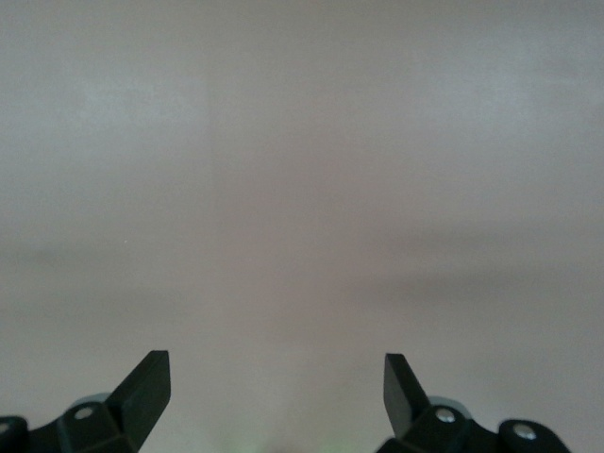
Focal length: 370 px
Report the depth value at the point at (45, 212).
Close to 54.8 cm.
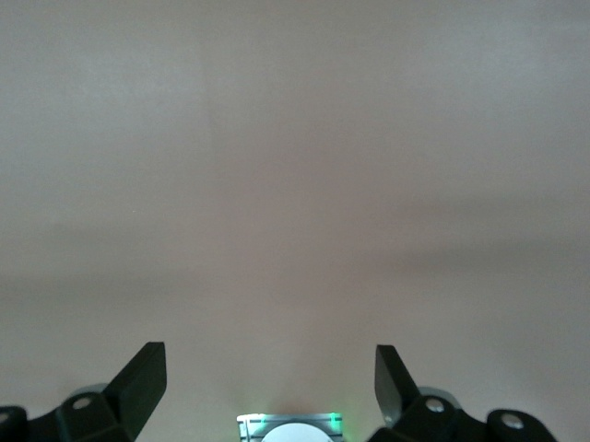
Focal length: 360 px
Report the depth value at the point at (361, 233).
Close to 56.8 cm.
